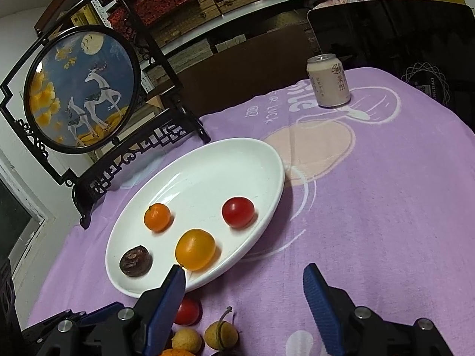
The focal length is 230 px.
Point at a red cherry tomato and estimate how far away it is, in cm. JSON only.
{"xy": [237, 209], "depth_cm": 21.9}
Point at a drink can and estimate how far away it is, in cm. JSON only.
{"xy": [324, 68], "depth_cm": 30.5}
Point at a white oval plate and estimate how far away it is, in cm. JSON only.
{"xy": [200, 181], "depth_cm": 34.2}
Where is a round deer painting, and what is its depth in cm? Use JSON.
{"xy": [80, 92], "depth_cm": 35.8}
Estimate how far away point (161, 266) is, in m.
0.245
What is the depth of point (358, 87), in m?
0.361
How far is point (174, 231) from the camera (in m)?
0.280
